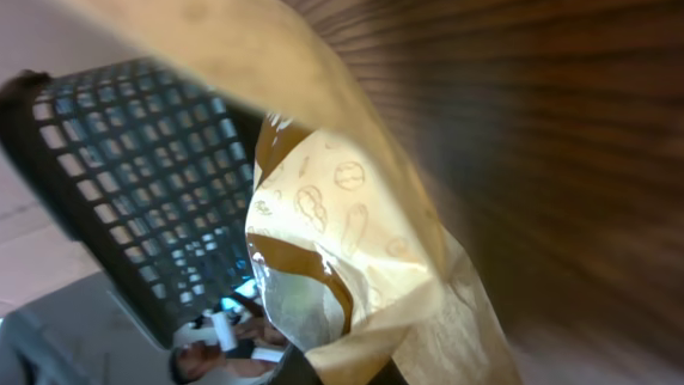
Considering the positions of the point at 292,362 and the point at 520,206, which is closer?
the point at 292,362

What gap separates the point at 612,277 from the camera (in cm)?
11.8

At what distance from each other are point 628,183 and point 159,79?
0.495m

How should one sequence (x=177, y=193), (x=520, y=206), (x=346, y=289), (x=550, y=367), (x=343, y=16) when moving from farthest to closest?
1. (x=177, y=193)
2. (x=343, y=16)
3. (x=550, y=367)
4. (x=520, y=206)
5. (x=346, y=289)

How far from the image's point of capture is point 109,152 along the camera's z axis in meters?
0.453

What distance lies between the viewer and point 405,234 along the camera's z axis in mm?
111

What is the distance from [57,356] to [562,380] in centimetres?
418.2

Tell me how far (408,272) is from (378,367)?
48 millimetres

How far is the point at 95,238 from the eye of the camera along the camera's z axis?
1.539 ft

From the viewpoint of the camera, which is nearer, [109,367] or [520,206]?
[520,206]

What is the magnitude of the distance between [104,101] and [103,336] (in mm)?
3704

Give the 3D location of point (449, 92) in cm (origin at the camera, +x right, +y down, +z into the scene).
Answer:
(4.1, -3.9, 15.0)

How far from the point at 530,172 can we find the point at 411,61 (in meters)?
0.068

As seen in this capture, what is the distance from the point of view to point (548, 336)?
161mm

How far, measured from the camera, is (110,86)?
0.453 meters

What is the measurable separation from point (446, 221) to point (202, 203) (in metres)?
0.425

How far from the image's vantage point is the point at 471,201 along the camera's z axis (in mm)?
168

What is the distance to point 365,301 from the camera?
11.3 cm

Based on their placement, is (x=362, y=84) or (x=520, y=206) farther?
(x=362, y=84)

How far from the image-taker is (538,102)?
0.114 meters

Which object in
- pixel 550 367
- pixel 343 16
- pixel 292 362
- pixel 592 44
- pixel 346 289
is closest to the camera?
pixel 292 362

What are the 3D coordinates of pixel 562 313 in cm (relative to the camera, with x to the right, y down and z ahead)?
(8.3, 4.5, 14.7)

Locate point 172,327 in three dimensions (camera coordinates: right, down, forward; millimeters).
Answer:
(-258, 205, 590)
